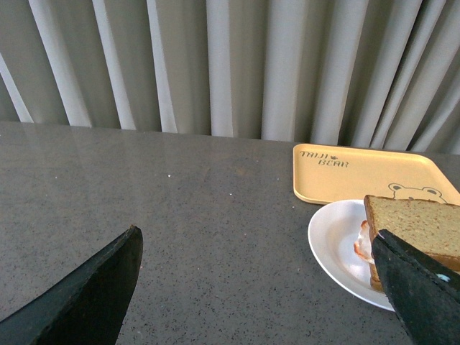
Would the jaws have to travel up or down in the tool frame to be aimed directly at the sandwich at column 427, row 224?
Shift down.

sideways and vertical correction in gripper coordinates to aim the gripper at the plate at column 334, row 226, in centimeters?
Move 15.1 cm right and 21.4 cm down.

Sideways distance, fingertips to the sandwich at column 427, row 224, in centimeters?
Just about 24.4 cm right.

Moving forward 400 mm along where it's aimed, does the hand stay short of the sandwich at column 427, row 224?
No

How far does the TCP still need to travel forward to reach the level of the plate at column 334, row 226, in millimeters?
The plate at column 334, row 226 is 262 mm ahead.

